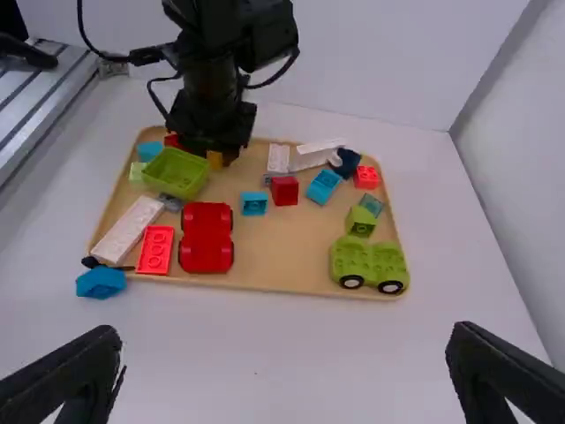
(1) In screen terms, is the blue block at (x=102, y=282) up or down from the small block at (x=147, y=150)?
Solution: Down
(2) Toward the blue block at (x=102, y=282), how far does the green toy car at (x=359, y=264) need to go in each camera direction: left/right, up/down, forward/back?
Solution: Left by 27.0 centimeters, down by 0.8 centimeters and back by 7.3 centimeters
(3) The small block at (x=147, y=150) stays put; if you carried the green toy car at (x=359, y=264) there, would you move it right or left across the image?
Solution: Left
(4) Would going 80 centimeters forward take the gripper's fingertips beyond the small block at (x=147, y=150)? (Y/N)
Solution: Y
